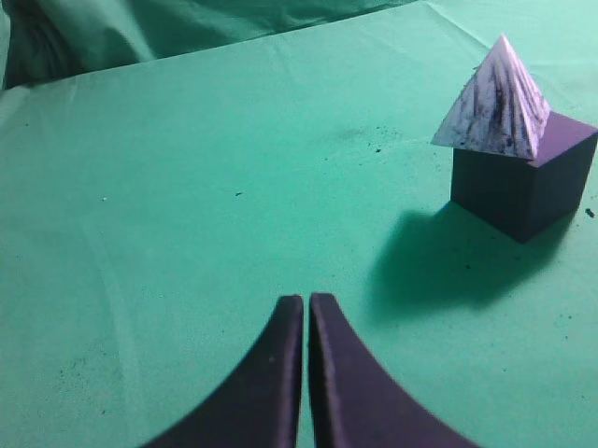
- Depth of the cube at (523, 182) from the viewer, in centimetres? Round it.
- Approx. 28 centimetres.
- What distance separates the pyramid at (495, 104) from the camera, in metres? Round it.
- Approx. 0.28 metres.
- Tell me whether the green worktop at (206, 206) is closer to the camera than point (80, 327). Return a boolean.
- False
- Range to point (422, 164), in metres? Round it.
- Approx. 0.39 metres.
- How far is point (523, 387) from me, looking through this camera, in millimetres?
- Approx. 231 millimetres.
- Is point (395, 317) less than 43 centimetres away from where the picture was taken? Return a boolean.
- True
